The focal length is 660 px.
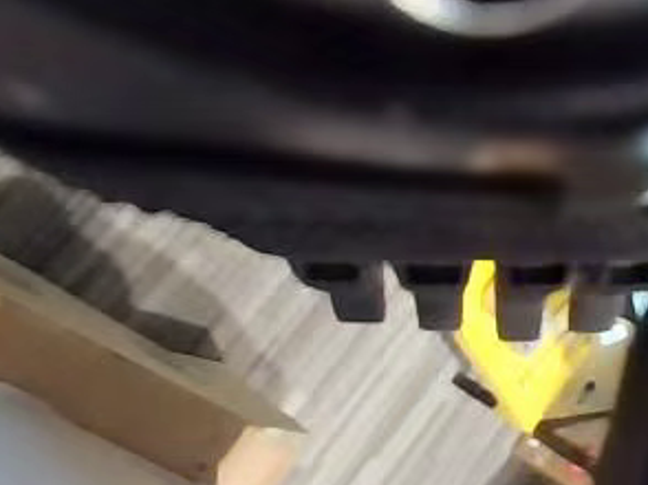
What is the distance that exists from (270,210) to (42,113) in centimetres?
1.8

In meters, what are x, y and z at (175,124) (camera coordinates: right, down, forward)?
(-0.011, -0.009, 0.058)

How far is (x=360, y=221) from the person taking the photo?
0.221 feet

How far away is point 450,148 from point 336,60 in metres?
0.01

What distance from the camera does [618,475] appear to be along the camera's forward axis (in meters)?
0.06

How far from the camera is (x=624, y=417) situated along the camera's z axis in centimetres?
5.9

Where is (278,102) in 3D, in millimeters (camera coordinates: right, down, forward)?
(-3, -10, 55)

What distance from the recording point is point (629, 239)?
64 millimetres

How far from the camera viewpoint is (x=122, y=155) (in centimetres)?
6.2

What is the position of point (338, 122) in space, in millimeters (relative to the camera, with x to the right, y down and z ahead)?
(1, -9, 55)

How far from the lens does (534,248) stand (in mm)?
72

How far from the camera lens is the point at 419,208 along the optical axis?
0.205 feet

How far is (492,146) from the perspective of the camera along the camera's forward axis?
0.05 meters

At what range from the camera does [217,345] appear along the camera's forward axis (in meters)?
0.96
